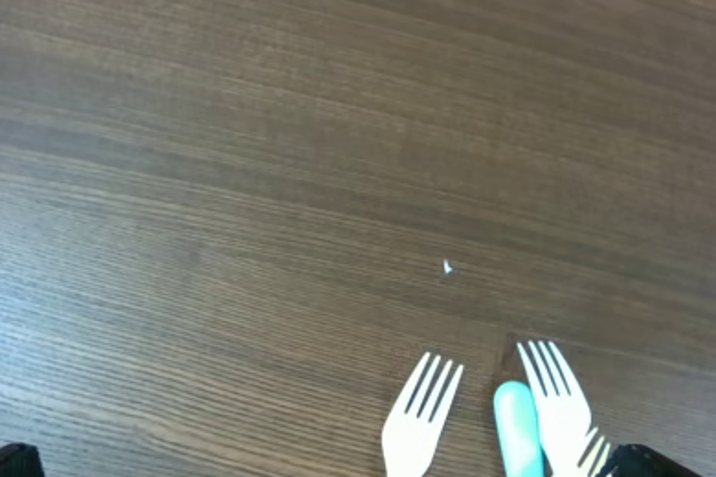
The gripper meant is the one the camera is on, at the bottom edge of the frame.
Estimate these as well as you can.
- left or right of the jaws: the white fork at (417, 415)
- Hmm, right.
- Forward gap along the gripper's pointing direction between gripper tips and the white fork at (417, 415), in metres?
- About 0.159 metres, forward only.
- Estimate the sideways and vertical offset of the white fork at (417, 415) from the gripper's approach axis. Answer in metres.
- It's 0.043 metres right and 0.123 metres down.
